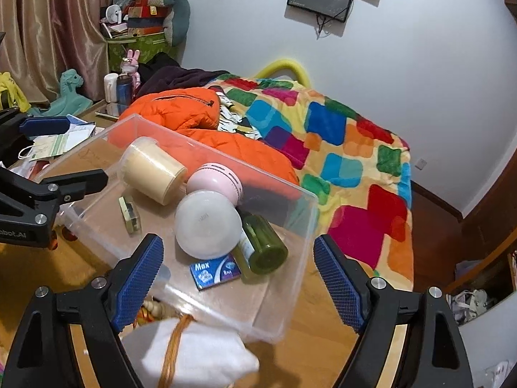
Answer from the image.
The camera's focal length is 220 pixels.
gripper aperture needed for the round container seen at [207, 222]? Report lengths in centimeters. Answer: 6.4 centimeters
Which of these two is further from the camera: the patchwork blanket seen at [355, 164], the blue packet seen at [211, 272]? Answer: the patchwork blanket
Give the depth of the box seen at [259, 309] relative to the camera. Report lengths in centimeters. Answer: 19.6 centimeters
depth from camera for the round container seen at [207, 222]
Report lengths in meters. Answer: 0.201 meters
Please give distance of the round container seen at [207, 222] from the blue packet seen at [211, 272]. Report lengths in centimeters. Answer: 5.4 centimeters
